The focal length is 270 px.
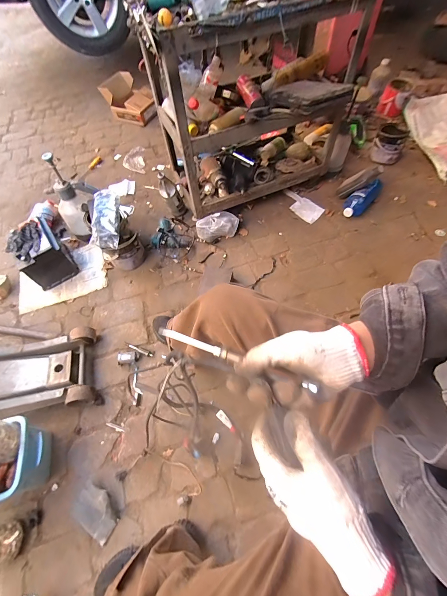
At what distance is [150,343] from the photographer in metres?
1.023

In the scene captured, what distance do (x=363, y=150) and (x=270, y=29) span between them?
105.1 centimetres

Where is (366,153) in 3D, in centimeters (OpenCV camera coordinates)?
(81.4, -82.8, 153.2)

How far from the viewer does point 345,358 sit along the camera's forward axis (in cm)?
29.6

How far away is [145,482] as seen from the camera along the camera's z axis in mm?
814

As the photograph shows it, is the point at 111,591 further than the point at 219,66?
No

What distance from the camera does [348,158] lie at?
146.1 cm

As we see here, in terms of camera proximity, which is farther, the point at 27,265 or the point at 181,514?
the point at 27,265

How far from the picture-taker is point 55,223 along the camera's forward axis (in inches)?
51.14

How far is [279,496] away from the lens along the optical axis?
0.857 ft

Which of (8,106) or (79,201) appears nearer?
(79,201)

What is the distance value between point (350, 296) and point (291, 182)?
0.577 metres

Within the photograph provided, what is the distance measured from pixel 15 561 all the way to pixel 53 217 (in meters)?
1.233

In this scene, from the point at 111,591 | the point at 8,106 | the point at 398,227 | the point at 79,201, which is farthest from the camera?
the point at 8,106

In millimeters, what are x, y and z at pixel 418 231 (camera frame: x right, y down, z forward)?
(894, -309, 1241)

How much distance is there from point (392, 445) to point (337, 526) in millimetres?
90

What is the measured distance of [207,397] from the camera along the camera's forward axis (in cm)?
89.5

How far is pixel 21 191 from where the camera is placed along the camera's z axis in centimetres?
140.5

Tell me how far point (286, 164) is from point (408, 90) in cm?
112.8

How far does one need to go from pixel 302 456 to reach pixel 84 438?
86.8 centimetres

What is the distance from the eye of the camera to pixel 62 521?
78.5cm

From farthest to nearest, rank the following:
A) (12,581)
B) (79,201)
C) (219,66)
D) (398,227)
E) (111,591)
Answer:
(398,227) → (79,201) → (219,66) → (12,581) → (111,591)

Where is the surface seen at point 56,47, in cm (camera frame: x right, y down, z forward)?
(-122.3, -184.5, 194.0)
